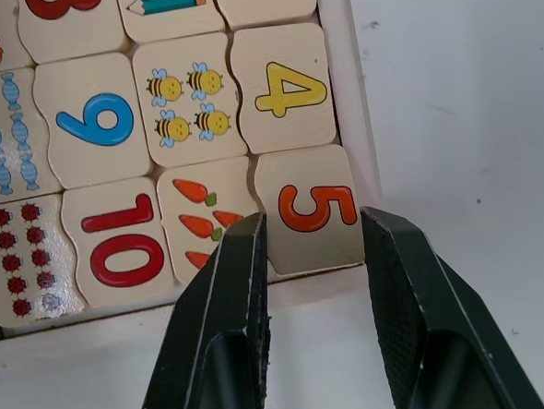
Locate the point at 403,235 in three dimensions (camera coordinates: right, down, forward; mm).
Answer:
(28, 7, 78)

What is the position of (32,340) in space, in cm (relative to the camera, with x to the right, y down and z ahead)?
(-7.4, 4.2, 11.3)

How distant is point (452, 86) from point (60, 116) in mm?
117

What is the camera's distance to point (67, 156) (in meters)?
0.104

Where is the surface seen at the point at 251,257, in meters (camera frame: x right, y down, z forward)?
(-0.004, 0.011, 0.077)

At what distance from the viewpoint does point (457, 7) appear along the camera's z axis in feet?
0.355

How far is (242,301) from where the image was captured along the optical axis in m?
0.066

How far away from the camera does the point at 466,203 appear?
4.53 inches

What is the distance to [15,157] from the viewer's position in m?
0.104

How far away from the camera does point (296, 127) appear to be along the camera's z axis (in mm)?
107

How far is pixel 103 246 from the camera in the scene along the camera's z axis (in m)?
0.107

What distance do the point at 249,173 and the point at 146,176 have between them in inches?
1.18

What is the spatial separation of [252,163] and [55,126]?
0.057m

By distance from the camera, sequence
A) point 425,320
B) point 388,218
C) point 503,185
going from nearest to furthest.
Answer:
point 425,320 → point 388,218 → point 503,185

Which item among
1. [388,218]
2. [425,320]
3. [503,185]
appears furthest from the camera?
[503,185]

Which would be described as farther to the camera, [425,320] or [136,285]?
[136,285]

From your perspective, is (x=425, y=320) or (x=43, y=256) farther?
(x=43, y=256)

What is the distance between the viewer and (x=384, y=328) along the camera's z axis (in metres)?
0.083

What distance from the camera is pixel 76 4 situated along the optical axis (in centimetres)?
9.9

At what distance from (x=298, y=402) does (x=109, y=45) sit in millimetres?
125

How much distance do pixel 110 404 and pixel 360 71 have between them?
0.132 m

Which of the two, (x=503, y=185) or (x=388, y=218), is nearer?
(x=388, y=218)
